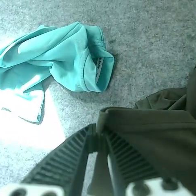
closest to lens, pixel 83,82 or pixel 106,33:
Pixel 83,82.
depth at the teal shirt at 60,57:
26.9 centimeters.
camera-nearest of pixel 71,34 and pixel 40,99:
Pixel 71,34.
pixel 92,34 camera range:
25.5 centimeters.
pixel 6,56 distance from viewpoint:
26.5 centimeters.
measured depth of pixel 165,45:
27.2 centimeters.
